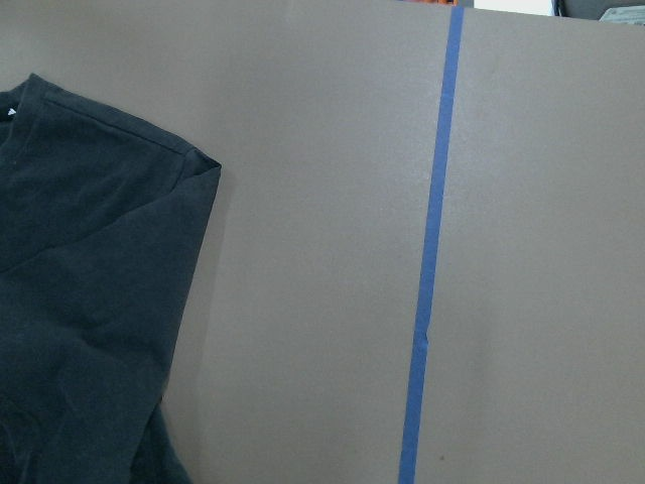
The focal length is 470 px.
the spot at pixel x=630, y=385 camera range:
302 millimetres
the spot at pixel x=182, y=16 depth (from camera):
393 millimetres
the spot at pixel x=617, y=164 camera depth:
344 millimetres
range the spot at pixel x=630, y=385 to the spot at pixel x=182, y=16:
436 millimetres
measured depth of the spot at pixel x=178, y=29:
390 millimetres
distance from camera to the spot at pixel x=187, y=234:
335 millimetres
